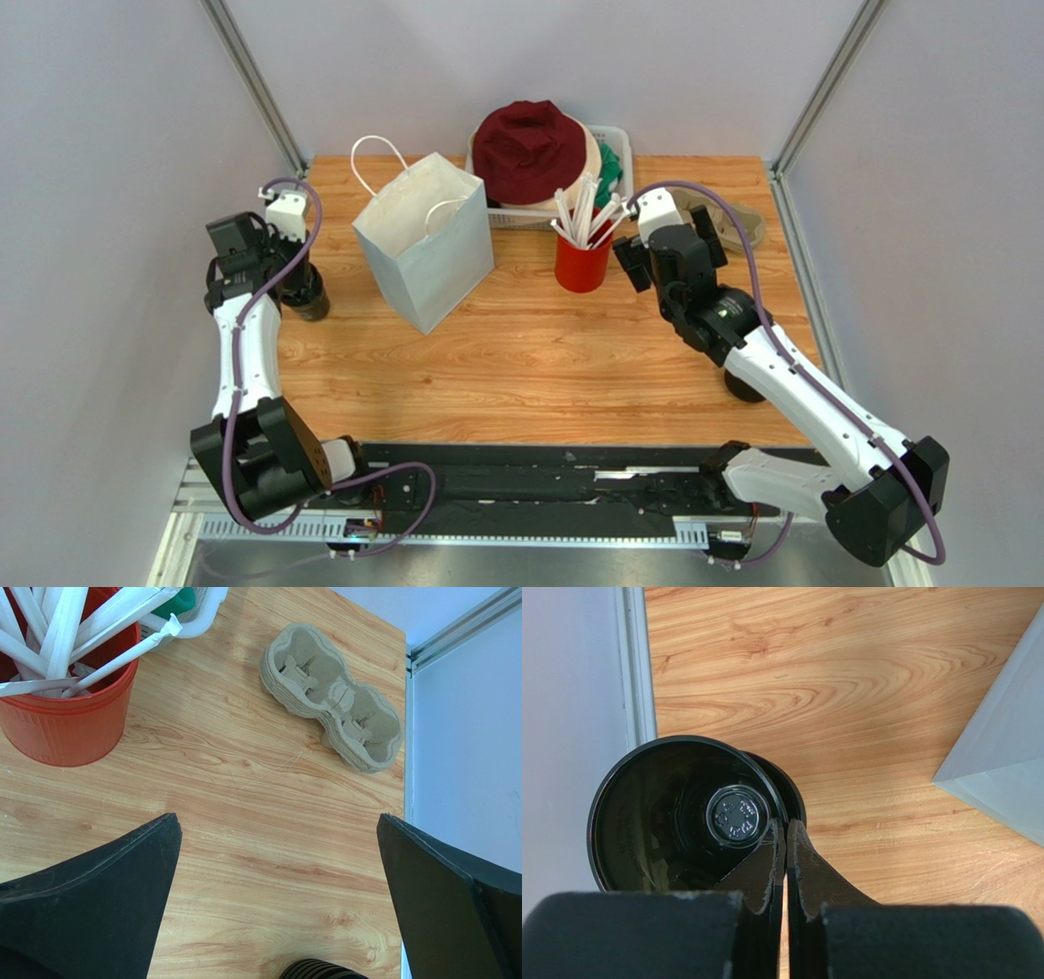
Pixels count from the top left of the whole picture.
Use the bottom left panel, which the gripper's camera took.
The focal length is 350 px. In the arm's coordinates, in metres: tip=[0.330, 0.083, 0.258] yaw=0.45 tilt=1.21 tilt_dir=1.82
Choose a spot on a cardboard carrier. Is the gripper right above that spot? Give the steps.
Cardboard carrier: at (334, 693)
Spot straight below the gripper: (169, 857)
Gap right in the picture ≈ 0.168 m
Gap up in the picture ≈ 0.198 m
Picture right, in the arm's axes = (cos(yaw), sin(yaw)) = (cos(0.45), sin(0.45)) = (0.900, 0.435)
Picture up, in the arm's axes = (-sin(yaw), cos(yaw)) = (-0.435, 0.900)
Move = gap right * picture right + gap up * picture up = 0.168 * (0.900, 0.435) + 0.198 * (-0.435, 0.900) = (0.065, 0.251) m
Target = tip + move = (0.330, 0.083) + (0.065, 0.251) = (0.395, 0.334) m
Length of the move = sqrt(0.065^2 + 0.251^2) = 0.259 m
Lined up (within 0.02 m)? 0.259 >= 0.02, so no
